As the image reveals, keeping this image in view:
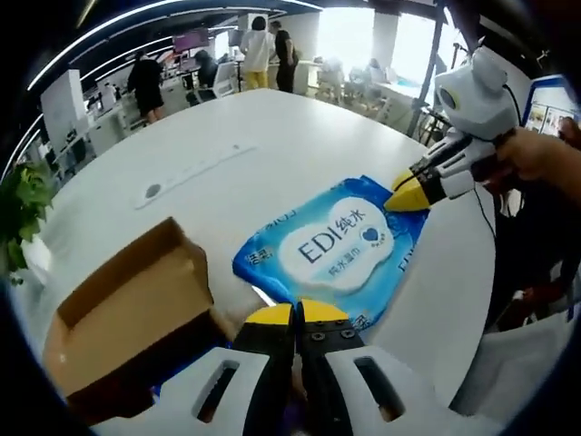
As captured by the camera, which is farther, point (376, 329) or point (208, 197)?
point (208, 197)

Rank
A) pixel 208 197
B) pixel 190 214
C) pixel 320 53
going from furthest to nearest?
pixel 320 53 > pixel 208 197 > pixel 190 214

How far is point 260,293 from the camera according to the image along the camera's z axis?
199 mm

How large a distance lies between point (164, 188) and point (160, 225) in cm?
16.2

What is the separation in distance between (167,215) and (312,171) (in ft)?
0.895

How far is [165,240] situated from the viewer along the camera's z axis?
0.203 metres

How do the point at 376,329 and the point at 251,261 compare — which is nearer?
the point at 251,261

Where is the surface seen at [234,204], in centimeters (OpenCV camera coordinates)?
(-9.8, -1.9, 28.9)

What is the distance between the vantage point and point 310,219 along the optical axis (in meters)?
0.169

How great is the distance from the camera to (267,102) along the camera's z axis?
669 millimetres

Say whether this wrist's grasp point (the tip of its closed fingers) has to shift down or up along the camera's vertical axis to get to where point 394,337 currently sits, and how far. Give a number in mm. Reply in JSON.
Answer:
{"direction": "down", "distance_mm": 86}

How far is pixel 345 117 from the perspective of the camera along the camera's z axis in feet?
1.893

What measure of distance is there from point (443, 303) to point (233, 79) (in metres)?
3.171

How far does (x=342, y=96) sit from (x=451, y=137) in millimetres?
3878

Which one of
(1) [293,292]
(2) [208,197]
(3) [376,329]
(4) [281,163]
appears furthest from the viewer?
(4) [281,163]

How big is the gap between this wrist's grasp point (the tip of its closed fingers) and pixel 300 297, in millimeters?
8

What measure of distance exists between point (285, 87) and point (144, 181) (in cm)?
319.4

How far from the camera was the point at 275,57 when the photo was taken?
2461 mm

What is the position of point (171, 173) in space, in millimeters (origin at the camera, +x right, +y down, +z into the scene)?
(-273, -92, 343)

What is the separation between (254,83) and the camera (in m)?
2.329

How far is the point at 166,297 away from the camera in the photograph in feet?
0.569

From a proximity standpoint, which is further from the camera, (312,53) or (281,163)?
(312,53)

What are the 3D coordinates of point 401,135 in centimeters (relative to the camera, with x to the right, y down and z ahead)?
(34.4, -26.6, 52.4)

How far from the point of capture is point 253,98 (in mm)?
719

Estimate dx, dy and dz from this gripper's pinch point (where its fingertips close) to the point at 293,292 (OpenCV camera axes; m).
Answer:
(0.000, 0.003, 0.004)

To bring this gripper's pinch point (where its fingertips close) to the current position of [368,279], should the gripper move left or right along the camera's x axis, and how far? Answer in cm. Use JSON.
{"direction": "right", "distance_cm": 5.6}

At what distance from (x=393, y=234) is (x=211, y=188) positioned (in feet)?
0.955
